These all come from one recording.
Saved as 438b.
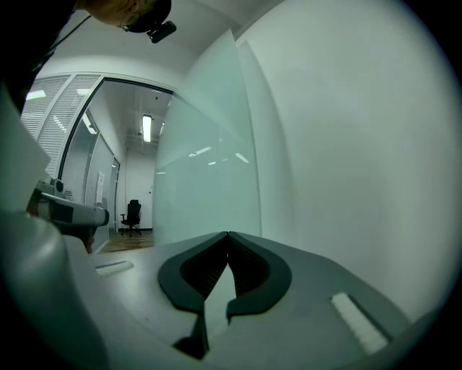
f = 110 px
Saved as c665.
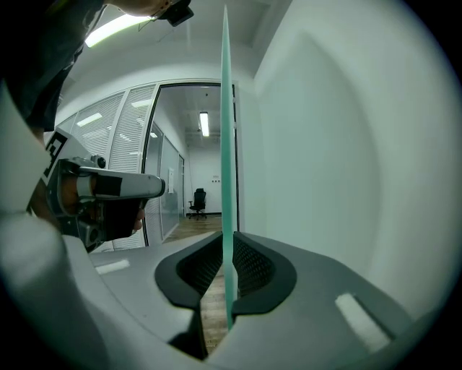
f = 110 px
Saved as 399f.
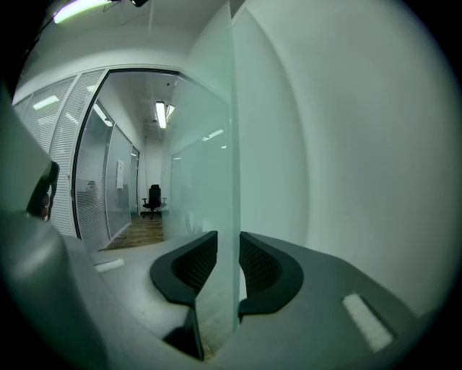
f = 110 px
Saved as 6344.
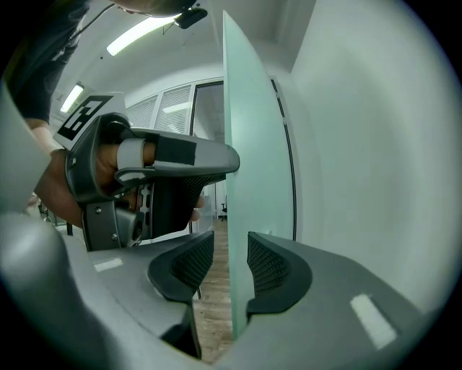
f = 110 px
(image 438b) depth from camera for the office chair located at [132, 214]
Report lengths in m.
2.51 meters
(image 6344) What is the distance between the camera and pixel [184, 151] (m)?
0.08 meters
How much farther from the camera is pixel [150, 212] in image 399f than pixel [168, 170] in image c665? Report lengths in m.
0.74 meters
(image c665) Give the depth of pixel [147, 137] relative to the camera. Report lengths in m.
0.80 meters
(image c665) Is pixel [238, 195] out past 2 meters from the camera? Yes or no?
No
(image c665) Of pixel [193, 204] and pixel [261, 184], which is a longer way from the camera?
Pixel [193, 204]
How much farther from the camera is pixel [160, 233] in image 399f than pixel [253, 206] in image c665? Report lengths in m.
1.01 meters
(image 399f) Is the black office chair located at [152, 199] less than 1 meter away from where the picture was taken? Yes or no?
No
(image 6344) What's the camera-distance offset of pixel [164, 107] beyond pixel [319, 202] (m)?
0.22 meters
